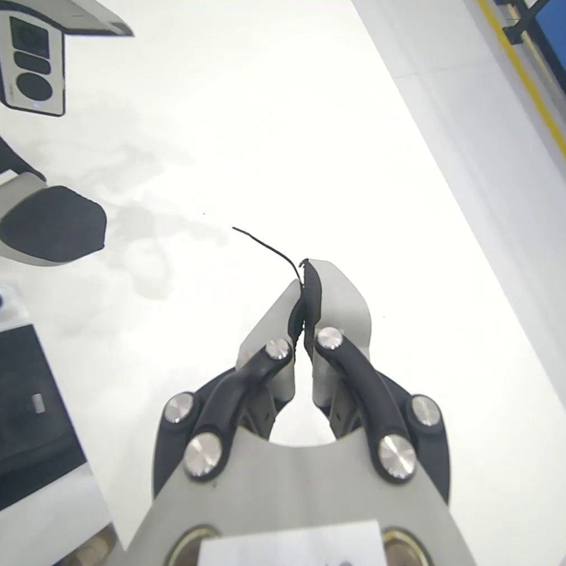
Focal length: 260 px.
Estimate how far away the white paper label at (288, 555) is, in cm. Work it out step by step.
True size ≈ 3.2 cm
Opposite edges: (199, 555), (384, 555)
Size in the image = 384 - 199 = 185 px
Distance from the camera = focal length · true size / size in the image = 260 · 3.2 / 185 = 4.5 cm
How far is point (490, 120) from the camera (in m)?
1.39
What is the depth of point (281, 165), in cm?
35.8
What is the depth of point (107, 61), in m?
0.32
